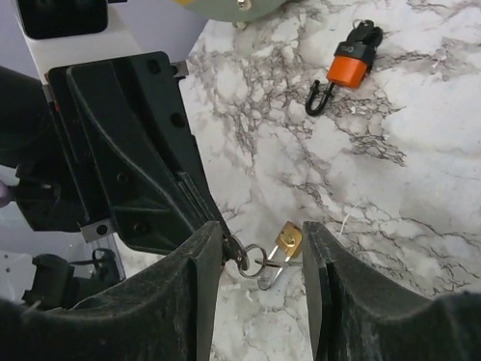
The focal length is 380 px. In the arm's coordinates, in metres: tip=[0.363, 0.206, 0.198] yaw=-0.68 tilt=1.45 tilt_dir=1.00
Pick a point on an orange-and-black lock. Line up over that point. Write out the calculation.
Orange-and-black lock: pixel (356, 53)
Where the gripper would land: (441, 301)
Gap right in the picture ≈ -0.020 m
Gap up in the picture ≈ 0.239 m
Picture right, in the arm's axes = (cos(yaw), sin(yaw)) = (cos(-0.68), sin(-0.68)) = (0.778, -0.629)
Picture up, in the arm's axes = (-sin(yaw), cos(yaw)) = (0.629, 0.778)
Move = gap right × picture right + gap up × picture up = -0.020 × (0.778, -0.629) + 0.239 × (0.629, 0.778) = (0.135, 0.199) m
Target = tip + move = (0.363, 0.206) + (0.135, 0.199) = (0.498, 0.405) m
Distance to move = √(0.135² + 0.199²) = 0.240 m
Lined up before the move (within 0.02 m)? 0.240 ≥ 0.02, so no
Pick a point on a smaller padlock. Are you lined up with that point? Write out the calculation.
Smaller padlock: pixel (287, 248)
Where the gripper would land: (441, 301)
Gap right in the picture ≈ -0.133 m
Gap up in the picture ≈ 0.070 m
Picture right, in the arm's axes = (cos(yaw), sin(yaw)) = (cos(-0.68), sin(-0.68)) = (0.778, -0.629)
Picture up, in the arm's axes = (-sin(yaw), cos(yaw)) = (0.629, 0.778)
Move = gap right × picture right + gap up × picture up = -0.133 × (0.778, -0.629) + 0.070 × (0.629, 0.778) = (-0.059, 0.138) m
Target = tip + move = (0.363, 0.206) + (-0.059, 0.138) = (0.304, 0.344) m
Distance to move = √((-0.059)² + 0.138²) = 0.150 m
Lined up (within 0.02 m)? 0.150 ≥ 0.02, so no
